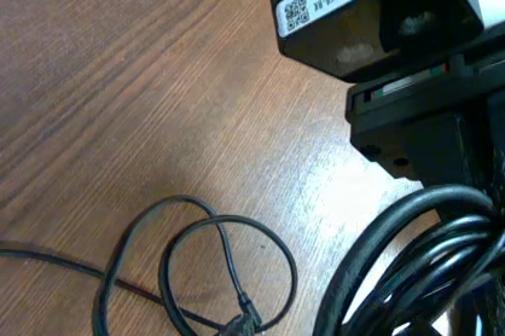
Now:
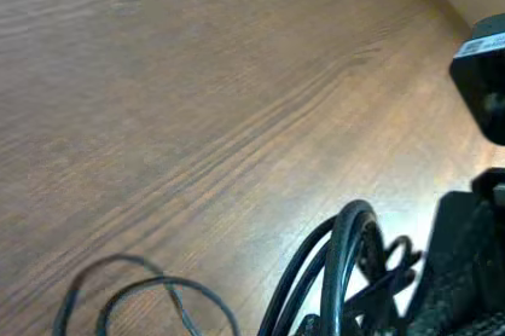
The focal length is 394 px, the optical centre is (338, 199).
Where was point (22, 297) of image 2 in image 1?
out of view
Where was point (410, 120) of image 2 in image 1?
hidden
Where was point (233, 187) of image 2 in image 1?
[113, 127]
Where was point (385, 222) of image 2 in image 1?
[321, 132]
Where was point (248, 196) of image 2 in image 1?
[135, 134]
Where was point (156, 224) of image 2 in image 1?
[13, 190]
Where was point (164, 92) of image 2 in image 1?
out of view
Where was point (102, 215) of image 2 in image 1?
out of view
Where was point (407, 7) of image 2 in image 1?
out of view
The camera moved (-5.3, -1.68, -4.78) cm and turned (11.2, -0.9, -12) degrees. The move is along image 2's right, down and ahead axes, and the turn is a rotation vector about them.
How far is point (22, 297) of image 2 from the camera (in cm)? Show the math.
Match in image 1: out of view, so can't triangulate
Depth by eye ≈ 20.9 cm
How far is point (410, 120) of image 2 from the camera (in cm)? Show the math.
Match in image 1: hidden, so can't triangulate
Depth by eye ≈ 51.6 cm
